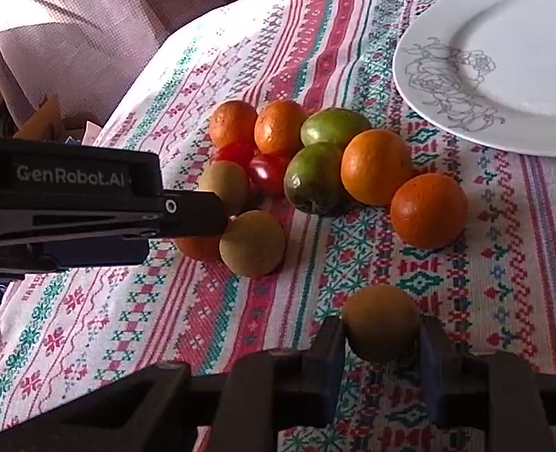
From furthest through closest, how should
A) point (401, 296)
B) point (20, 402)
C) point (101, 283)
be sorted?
point (101, 283)
point (20, 402)
point (401, 296)

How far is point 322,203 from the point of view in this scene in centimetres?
22.5

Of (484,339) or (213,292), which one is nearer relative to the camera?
(484,339)

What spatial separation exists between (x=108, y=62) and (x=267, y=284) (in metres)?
0.532

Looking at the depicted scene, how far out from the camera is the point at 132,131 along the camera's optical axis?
1.296 ft

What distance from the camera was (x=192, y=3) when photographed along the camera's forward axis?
62.9 cm

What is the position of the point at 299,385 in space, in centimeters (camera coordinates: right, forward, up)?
(0.3, 9.6, -3.1)

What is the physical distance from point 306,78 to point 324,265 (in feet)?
0.522

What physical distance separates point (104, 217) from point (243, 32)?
1.085 ft

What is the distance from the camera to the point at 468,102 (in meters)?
0.227

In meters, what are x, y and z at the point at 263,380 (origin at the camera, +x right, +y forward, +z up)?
(-0.003, 0.088, -0.027)

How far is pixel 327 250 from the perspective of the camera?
220mm

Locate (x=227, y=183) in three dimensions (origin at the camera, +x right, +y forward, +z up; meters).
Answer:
(-0.025, 0.253, 0.021)

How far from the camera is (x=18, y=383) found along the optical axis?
0.800 feet

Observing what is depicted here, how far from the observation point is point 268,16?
1.401ft

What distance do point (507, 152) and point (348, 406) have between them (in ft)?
0.418

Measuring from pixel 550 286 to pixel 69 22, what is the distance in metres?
0.645

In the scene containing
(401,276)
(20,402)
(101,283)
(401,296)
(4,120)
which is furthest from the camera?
(4,120)

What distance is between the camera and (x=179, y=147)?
1.074 ft

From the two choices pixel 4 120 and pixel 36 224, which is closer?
pixel 36 224

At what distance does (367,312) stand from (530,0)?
26.1cm

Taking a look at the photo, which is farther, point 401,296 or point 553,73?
point 553,73

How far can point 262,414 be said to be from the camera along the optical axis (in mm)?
76
